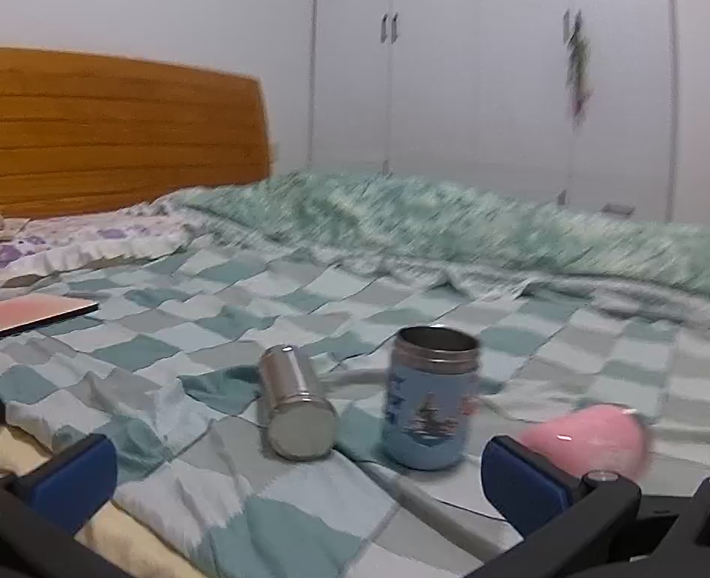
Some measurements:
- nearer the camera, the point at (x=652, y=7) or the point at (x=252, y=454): point at (x=252, y=454)
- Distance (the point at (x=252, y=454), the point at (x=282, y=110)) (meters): 2.25
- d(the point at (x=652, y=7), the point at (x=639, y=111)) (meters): 0.44
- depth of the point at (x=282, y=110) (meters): 2.47
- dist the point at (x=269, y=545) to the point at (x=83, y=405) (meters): 0.28
